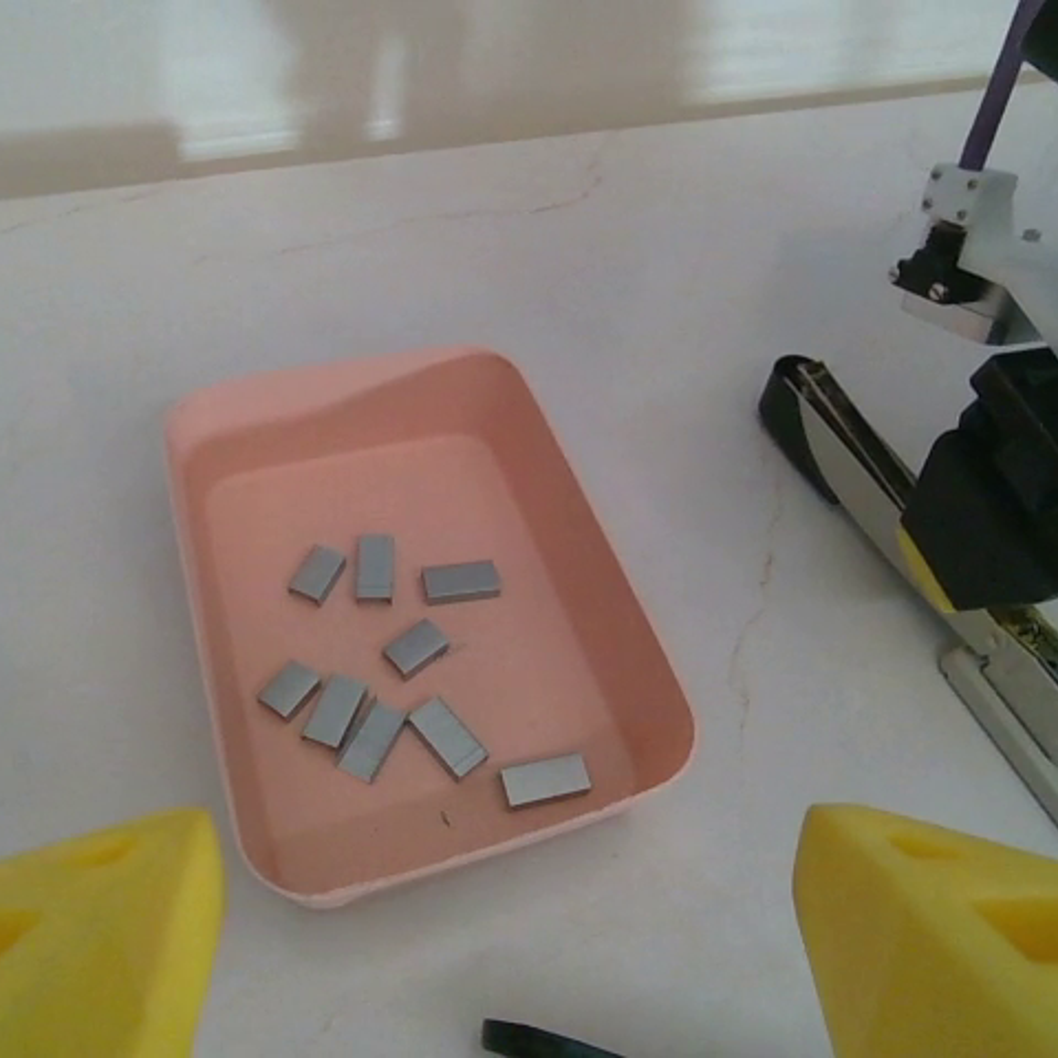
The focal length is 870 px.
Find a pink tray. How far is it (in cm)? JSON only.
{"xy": [428, 450], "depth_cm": 35.2}
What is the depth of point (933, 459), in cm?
27.9
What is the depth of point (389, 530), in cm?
32.6
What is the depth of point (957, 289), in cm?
28.0
